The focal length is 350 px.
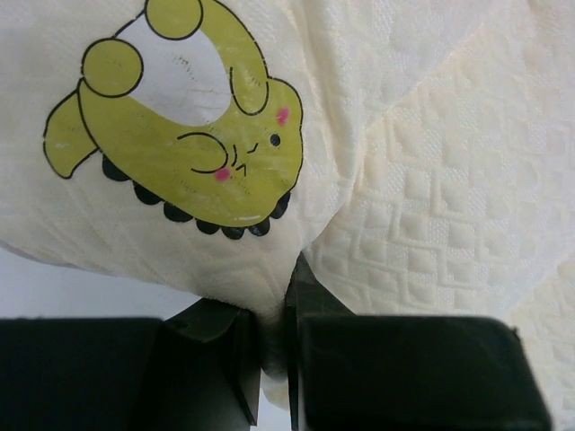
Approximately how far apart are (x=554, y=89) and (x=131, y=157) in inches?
7.65

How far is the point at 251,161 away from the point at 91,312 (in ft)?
0.602

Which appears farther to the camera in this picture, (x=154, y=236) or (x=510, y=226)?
(x=510, y=226)

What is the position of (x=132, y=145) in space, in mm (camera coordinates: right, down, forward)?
(-42, -20, 93)

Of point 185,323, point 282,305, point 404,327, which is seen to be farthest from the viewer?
point 282,305

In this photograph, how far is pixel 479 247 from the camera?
174 mm

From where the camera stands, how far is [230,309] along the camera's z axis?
0.086 metres

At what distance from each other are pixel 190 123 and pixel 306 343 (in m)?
0.078

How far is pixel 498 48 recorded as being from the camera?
16.6 centimetres

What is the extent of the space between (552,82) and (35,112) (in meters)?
0.215

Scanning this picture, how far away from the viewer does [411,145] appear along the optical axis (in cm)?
16.3

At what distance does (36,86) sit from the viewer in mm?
92

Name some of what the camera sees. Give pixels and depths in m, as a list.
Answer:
- logo [180, 134]: 0.095 m

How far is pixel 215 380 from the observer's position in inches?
2.22

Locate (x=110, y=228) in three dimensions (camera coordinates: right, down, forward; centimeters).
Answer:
(-5.0, 0.2, 9.8)

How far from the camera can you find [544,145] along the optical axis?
0.569 ft

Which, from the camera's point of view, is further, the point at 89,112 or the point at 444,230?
the point at 444,230

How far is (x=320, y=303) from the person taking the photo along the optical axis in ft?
0.292
